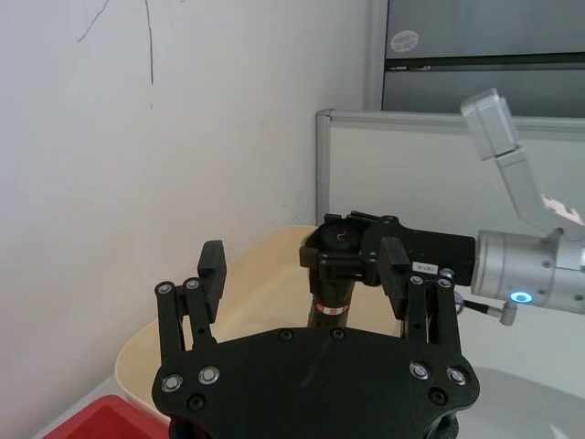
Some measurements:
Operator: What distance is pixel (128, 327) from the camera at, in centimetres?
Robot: about 43.3 centimetres
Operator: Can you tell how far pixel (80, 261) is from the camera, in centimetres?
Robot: about 36.1 centimetres
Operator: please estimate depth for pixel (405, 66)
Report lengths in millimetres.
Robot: about 820 millimetres
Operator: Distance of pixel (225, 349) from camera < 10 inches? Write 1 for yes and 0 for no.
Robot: 1
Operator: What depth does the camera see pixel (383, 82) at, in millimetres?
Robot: about 853 millimetres
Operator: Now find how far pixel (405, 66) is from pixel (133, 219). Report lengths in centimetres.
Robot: about 69.9 centimetres
